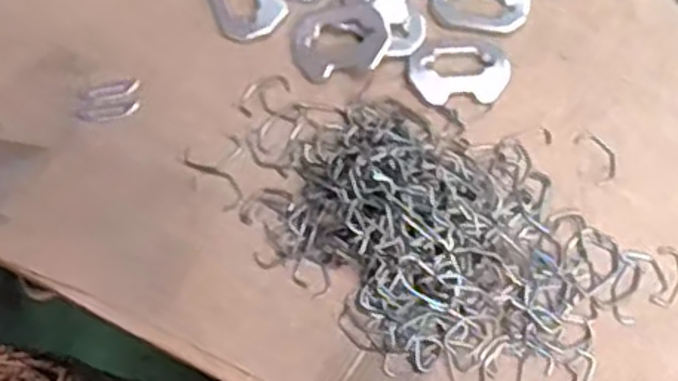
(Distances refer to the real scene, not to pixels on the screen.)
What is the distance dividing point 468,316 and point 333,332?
0.076 m

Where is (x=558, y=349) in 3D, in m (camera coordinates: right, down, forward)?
(0.121, 0.087, 0.454)

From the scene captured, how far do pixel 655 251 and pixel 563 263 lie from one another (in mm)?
53

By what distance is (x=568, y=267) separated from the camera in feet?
1.540

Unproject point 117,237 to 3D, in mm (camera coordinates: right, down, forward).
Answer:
(-126, 28, 505)

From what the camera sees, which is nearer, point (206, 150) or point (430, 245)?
point (430, 245)

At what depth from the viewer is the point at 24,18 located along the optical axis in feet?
1.842

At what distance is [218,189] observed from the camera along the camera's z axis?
51.0 centimetres

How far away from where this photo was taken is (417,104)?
20.23 inches

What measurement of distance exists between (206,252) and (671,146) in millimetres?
279

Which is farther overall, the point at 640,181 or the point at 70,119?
the point at 70,119

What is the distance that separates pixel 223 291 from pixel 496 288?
6.06 inches

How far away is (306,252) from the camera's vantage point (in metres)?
0.485

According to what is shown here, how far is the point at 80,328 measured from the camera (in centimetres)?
133.9

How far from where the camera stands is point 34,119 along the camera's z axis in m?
0.541

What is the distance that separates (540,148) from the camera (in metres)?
0.496

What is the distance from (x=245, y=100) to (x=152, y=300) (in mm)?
131

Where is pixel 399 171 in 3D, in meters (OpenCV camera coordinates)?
(0.034, -0.010, 0.471)

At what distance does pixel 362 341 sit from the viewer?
1.543ft

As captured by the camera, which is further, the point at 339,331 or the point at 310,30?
the point at 310,30

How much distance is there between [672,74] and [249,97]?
25.7 cm
